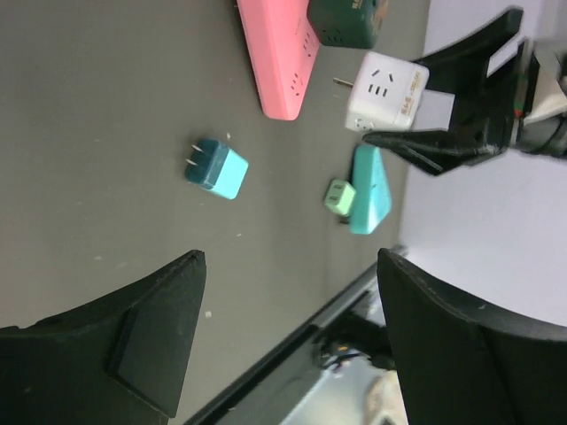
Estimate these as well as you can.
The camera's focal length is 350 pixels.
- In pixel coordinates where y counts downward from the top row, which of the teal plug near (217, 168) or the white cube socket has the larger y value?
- the teal plug
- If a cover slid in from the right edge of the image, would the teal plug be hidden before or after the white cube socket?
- after
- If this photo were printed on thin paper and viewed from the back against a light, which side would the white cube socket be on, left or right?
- left
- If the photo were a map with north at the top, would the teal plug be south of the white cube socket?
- yes
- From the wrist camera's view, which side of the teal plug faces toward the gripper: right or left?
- right
